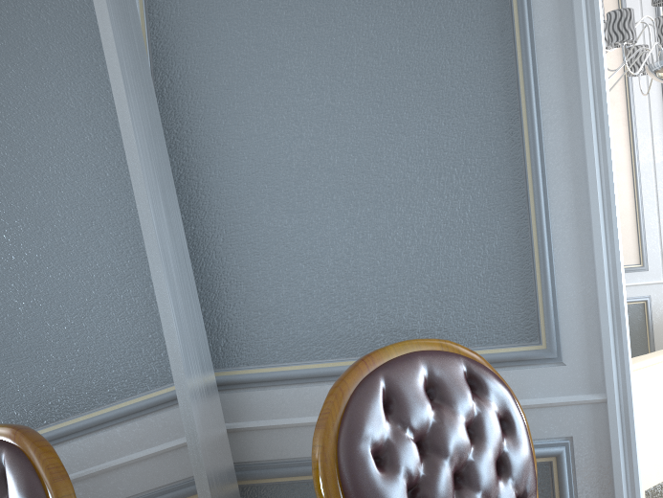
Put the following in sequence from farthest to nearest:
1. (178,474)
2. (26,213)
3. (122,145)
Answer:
(122,145) → (178,474) → (26,213)

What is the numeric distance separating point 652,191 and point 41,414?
5.05 m

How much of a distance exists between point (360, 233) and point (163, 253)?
45 cm

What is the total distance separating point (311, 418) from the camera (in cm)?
173

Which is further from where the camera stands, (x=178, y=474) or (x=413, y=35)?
(x=413, y=35)

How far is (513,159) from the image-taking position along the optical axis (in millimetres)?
1726

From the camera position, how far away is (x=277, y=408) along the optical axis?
1.74 meters

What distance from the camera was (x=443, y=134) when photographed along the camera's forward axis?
1.73 meters

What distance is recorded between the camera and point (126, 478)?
3.47ft

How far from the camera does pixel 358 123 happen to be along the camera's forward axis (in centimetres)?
174

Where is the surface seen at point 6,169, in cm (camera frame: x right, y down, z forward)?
(-34, -8, 89)

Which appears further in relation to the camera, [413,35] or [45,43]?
[413,35]

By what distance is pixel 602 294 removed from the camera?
1708 millimetres

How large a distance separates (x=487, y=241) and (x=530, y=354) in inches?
9.6

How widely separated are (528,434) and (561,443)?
120 mm

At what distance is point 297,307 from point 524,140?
571 millimetres

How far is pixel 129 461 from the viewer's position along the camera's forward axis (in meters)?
1.08

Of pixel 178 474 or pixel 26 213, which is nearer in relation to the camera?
pixel 26 213

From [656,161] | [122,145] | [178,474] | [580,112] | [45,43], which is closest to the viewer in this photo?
[45,43]

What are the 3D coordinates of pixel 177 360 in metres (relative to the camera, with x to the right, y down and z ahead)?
(-0.26, 0.19, 1.44)

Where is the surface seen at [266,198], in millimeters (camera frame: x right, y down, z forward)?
(-134, -103, 1744)

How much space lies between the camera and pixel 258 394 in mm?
1740

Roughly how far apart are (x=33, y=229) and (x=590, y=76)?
4.00 ft
